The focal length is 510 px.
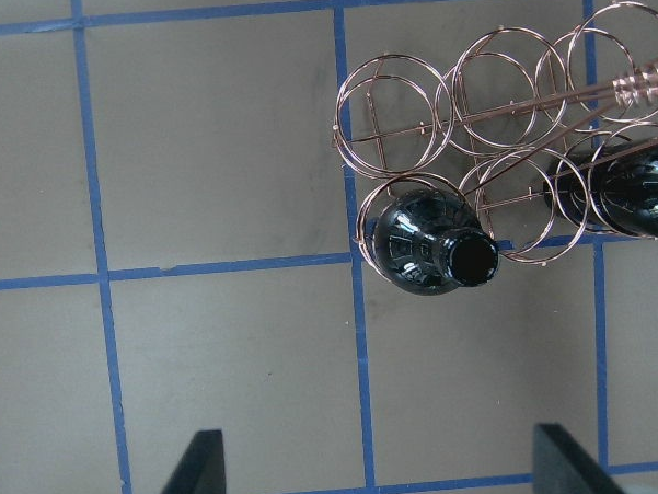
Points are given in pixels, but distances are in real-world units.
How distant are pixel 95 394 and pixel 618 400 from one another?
20.61 inches

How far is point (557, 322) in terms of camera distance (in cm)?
49.7

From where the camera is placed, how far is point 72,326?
19.70 inches

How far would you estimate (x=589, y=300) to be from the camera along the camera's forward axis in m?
0.49

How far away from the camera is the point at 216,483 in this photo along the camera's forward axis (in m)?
0.14

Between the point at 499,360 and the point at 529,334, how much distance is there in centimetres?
3.9

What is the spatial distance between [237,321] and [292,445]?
138 mm

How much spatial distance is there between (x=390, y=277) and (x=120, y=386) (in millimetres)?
320

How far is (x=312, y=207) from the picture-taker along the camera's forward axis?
19.29 inches

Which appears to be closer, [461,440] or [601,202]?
[601,202]

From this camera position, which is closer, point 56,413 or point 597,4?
point 597,4

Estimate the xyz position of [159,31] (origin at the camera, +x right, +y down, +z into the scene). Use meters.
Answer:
(-0.159, -0.202, 0.476)

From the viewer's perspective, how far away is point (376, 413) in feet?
1.66

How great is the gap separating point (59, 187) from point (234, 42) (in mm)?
217

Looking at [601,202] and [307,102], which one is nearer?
[601,202]

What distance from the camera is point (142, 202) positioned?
0.49m

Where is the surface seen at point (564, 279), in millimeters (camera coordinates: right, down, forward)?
(232, 32, 494)

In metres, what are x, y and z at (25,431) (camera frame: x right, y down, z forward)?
(-0.303, 0.184, 0.509)

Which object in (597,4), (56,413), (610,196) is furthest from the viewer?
(56,413)

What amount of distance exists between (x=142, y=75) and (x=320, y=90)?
0.548 feet

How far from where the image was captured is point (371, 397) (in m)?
0.51

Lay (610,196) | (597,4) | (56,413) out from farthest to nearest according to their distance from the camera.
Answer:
(56,413) → (597,4) → (610,196)

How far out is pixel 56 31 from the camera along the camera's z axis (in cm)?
47.7
